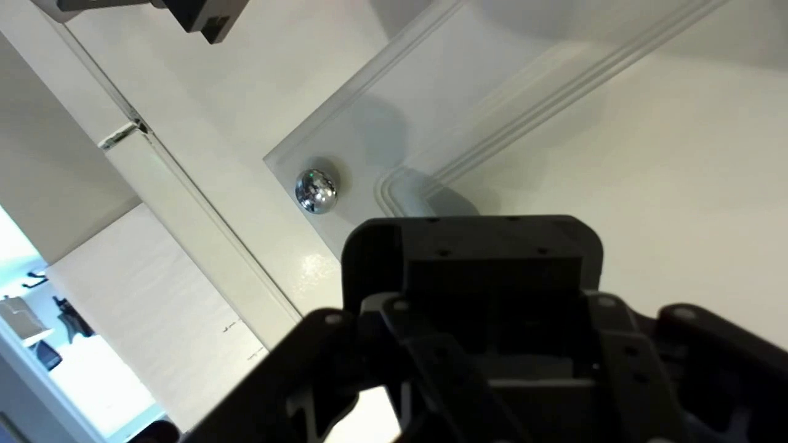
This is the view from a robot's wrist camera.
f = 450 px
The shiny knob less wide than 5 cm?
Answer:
Yes
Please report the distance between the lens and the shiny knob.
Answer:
Somewhere near 32.3 cm.
